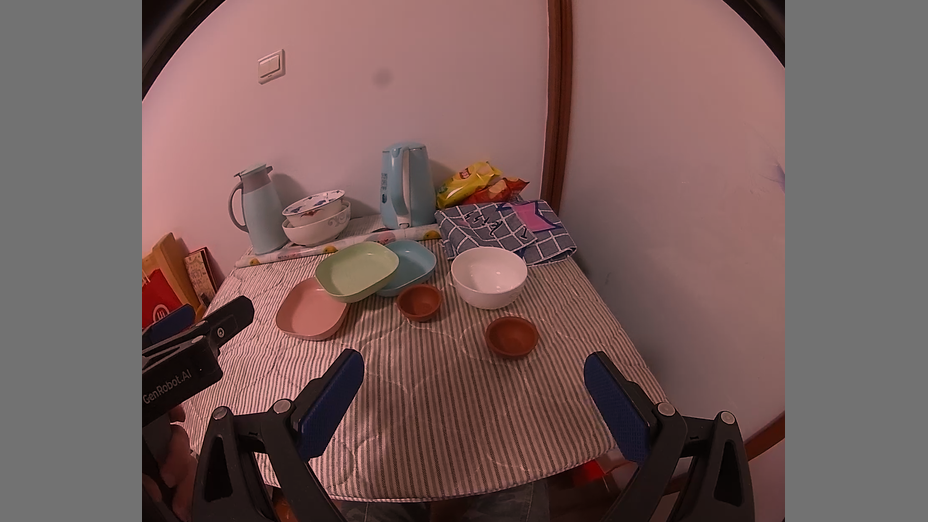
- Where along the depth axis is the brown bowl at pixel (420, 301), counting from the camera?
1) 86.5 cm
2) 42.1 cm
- 2
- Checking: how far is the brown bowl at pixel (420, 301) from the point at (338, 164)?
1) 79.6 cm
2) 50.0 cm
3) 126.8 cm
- 2
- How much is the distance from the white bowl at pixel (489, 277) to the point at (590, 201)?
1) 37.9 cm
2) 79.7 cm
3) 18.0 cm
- 1
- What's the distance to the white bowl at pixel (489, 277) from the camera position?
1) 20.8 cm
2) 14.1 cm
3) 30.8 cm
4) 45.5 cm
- 4
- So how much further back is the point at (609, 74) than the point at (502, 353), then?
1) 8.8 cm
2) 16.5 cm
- 1
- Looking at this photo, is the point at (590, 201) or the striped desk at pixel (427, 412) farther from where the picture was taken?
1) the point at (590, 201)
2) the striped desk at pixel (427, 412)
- 1
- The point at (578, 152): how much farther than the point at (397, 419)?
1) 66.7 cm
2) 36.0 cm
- 2
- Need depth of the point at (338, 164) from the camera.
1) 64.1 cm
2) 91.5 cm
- 1
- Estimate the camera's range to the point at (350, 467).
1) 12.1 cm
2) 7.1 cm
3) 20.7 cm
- 3
